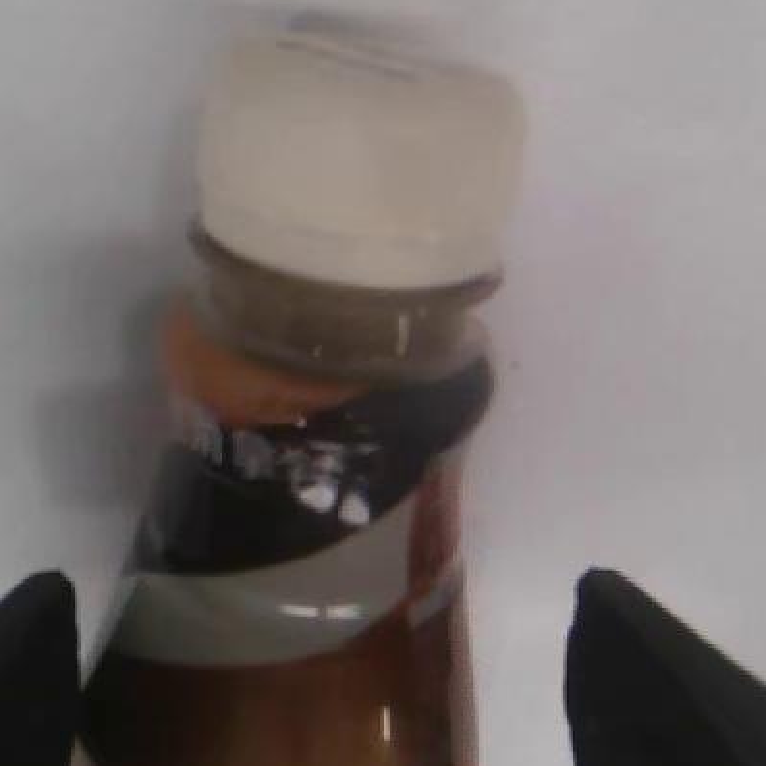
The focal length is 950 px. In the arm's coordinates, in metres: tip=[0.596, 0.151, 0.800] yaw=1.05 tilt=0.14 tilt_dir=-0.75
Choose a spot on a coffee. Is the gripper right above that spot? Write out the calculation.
Coffee: pixel (307, 537)
Going straight down, the gripper lands at: (327, 640)
Offset right in the image ≈ -0.002 m
Offset up in the image ≈ 0.025 m
Image right, in the arm's axes = (cos(yaw), sin(yaw)) = (cos(1.05), sin(1.05)) = (0.498, 0.867)
Image up, in the arm's axes = (-sin(yaw), cos(yaw)) = (-0.867, 0.498)
Move = offset right × image right + offset up × image up = -0.002 × (0.498, 0.867) + 0.025 × (-0.867, 0.498) = (-0.023, 0.011) m
New position = tip + move = (0.596, 0.151) + (-0.023, 0.011) = (0.573, 0.162) m
Distance to move = √((-0.023)² + 0.011²) = 0.025 m
Lined up (within 0.02 m)? 0.025 ≥ 0.02, so no
